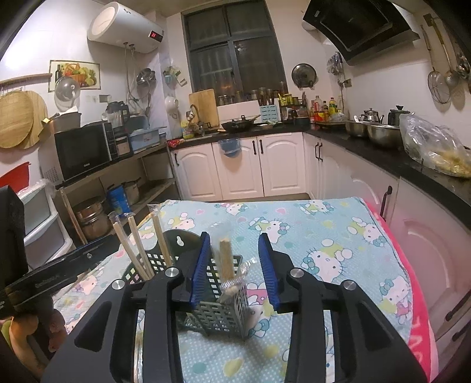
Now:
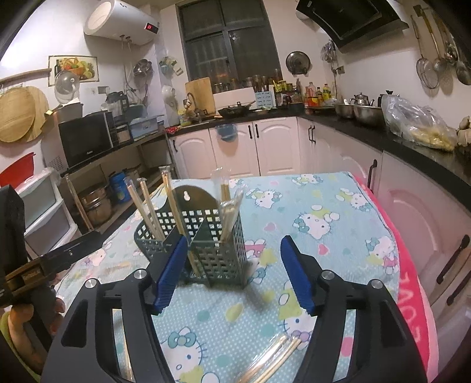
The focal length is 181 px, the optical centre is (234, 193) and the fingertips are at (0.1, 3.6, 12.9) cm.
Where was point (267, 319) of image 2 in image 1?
[268, 375]
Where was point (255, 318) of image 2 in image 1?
[256, 374]
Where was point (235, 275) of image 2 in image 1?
[234, 327]
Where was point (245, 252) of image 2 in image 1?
[246, 298]
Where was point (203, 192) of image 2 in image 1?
[199, 239]
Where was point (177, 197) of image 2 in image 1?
[169, 241]
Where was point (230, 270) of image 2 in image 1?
[228, 321]
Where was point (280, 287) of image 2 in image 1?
[285, 341]
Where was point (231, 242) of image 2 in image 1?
[231, 305]
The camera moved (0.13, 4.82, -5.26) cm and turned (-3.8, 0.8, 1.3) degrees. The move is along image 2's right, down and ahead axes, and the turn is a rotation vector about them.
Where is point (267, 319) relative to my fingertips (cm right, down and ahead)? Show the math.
Same point in image 1: (268, 375)
Lens distortion: too large to triangulate
Depth by eye ~ 21.0 cm
Right of the camera ~ 4.8 cm
Down from the camera ~ 18.0 cm
Offset = (right, down, depth) - fingertips = (4.8, 18.0, 21.0) - (0.1, 3.6, 12.9) = (4.7, 14.4, 8.1) cm
Between the fingers? no
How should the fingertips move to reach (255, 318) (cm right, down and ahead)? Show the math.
Same point in image 1: (256, 374)
Lens distortion: too large to triangulate
Depth by eye ~ 21.5 cm
Right of the camera ~ 3.1 cm
Down from the camera ~ 18.1 cm
Offset = (right, down, depth) - fingertips = (3.1, 18.1, 21.5) - (0.1, 3.6, 12.9) = (3.0, 14.5, 8.6) cm
Between the fingers? no
